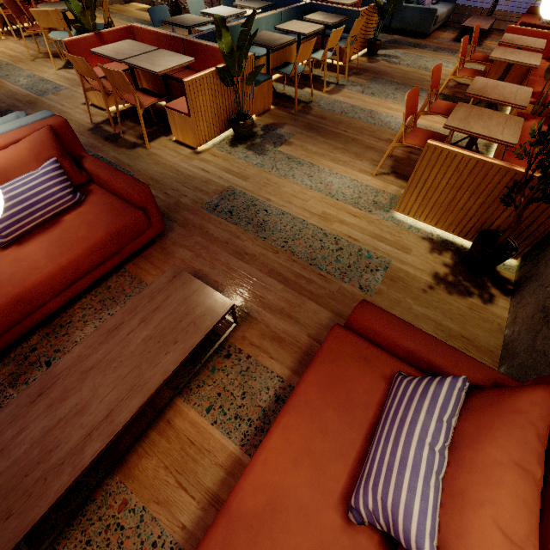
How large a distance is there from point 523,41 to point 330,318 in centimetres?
599

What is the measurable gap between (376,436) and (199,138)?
147 inches

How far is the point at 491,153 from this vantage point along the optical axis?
3.85m

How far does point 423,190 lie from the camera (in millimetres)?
2668

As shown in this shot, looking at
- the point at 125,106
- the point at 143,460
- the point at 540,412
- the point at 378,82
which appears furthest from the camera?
the point at 378,82

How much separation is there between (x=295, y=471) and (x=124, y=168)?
3659mm

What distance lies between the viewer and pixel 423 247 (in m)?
2.72

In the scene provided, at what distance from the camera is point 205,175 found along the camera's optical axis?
11.0 feet

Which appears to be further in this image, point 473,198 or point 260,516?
point 473,198

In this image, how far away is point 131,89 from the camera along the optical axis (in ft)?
10.6

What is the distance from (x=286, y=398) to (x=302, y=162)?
2.88 metres

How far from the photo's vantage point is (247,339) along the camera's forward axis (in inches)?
82.7

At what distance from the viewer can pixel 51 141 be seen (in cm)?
218

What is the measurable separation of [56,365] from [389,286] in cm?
248

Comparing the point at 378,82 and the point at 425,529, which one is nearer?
the point at 425,529

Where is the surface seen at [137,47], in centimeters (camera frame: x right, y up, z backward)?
(-189, 314, -380)

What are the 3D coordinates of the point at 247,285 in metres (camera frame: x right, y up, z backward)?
(-0.24, -0.09, -2.40)

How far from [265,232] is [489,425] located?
2.21m

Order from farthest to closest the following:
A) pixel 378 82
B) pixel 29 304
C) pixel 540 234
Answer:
1. pixel 378 82
2. pixel 540 234
3. pixel 29 304

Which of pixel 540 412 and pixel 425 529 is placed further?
pixel 540 412

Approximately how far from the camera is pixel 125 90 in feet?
10.8

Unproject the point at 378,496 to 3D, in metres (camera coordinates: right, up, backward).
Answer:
(0.39, -0.83, -1.03)

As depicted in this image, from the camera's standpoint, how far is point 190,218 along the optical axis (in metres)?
2.89
